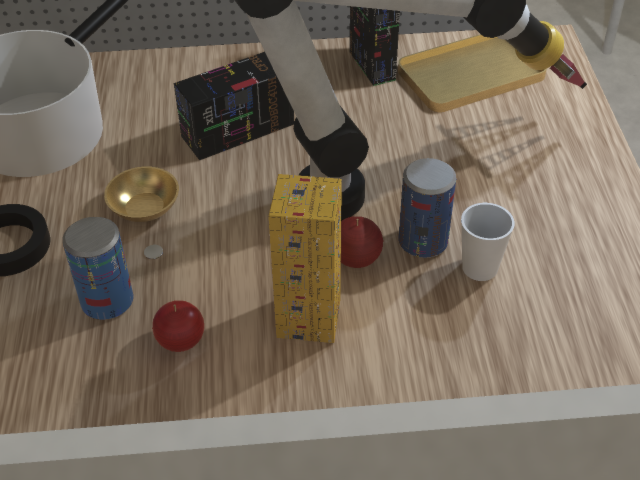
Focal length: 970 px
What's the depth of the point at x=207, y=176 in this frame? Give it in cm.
138 centimetres
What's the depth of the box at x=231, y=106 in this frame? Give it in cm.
137 centimetres
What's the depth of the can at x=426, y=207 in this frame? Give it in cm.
120 centimetres
